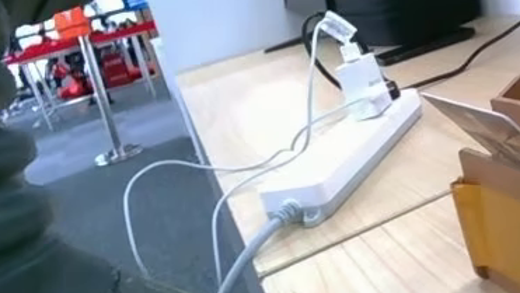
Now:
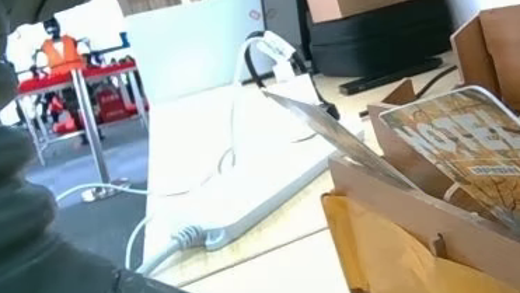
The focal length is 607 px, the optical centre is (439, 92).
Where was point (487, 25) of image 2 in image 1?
out of view
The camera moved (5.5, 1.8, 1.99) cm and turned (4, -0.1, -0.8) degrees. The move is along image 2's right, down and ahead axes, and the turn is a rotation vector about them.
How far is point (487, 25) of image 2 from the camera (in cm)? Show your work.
Match in image 1: out of view, so can't triangulate
Depth by eye ≈ 28.0 cm
